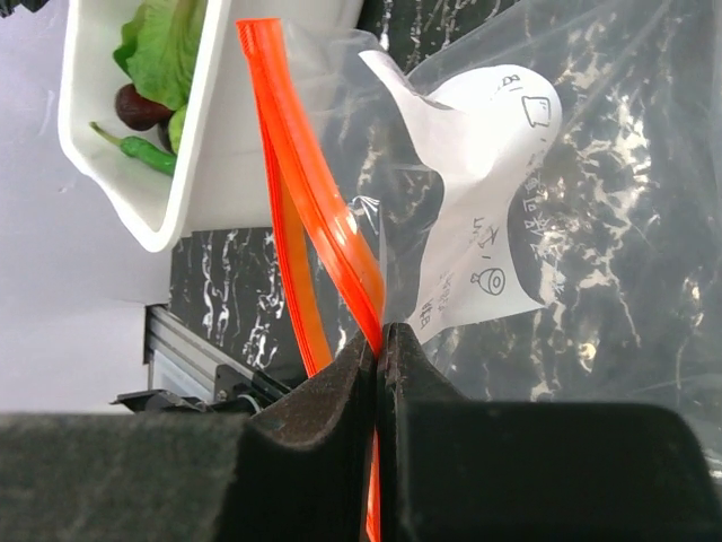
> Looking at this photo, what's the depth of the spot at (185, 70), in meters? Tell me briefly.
From the lens, the spot at (185, 70) is about 0.534 m away.
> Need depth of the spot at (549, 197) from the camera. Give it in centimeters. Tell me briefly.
From the viewpoint of this photo, the spot at (549, 197) is 31.7 cm away.
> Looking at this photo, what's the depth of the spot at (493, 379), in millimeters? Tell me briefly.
Along the camera's viewing axis, the spot at (493, 379) is 353 mm out.
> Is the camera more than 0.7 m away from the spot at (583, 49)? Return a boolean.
False
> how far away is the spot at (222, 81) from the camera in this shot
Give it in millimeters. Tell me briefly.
Relative to the camera, the spot at (222, 81) sits at a depth of 364 mm.
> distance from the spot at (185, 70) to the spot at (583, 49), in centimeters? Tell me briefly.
The estimated distance from the spot at (583, 49) to the spot at (185, 70) is 40.7 cm.
